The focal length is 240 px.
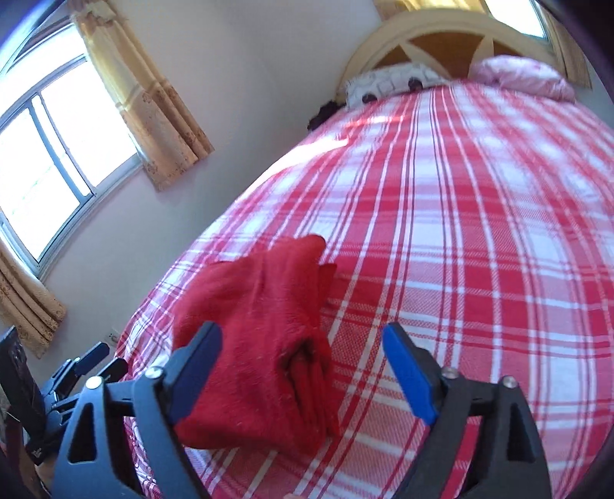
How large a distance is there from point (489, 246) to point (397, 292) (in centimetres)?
13.3

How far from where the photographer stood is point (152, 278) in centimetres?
116.3

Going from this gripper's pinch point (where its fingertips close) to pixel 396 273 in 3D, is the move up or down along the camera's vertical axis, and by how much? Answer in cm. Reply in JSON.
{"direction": "up", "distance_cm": 2.4}

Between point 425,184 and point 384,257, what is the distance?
0.564 feet

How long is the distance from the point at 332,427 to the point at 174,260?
1.355 metres

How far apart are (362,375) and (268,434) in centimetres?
9.9

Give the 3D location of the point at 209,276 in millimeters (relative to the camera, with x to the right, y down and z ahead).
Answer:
(-121, 19, 298)

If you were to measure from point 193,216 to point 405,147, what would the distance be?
1.243 metres

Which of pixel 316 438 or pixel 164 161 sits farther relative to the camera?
pixel 164 161

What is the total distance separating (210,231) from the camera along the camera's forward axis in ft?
1.991

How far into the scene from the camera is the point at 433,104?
637mm

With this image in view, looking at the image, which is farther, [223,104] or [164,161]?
[223,104]

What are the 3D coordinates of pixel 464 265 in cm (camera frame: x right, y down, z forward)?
(18.3, 0.4, 21.6)

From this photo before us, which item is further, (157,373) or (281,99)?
(281,99)

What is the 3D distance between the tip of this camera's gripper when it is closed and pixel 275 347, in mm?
48

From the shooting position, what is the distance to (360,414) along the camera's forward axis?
16.5cm

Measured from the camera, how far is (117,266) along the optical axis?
3.264 feet

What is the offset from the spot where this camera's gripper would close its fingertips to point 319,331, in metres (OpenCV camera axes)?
(0.013, 0.013, 0.033)

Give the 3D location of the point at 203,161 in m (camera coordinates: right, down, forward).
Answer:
(-0.612, -0.639, 1.311)

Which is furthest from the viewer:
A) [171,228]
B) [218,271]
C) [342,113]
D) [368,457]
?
[171,228]

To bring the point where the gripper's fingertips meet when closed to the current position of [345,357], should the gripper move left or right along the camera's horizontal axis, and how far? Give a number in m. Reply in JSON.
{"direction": "right", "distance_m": 0.043}

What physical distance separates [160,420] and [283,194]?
1.781 ft

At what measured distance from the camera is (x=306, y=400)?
14.2 cm

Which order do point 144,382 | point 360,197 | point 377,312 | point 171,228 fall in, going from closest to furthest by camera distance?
point 144,382
point 377,312
point 360,197
point 171,228

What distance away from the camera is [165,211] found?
1.188 metres

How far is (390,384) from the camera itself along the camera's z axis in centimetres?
17.3

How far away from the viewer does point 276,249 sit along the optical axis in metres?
0.286
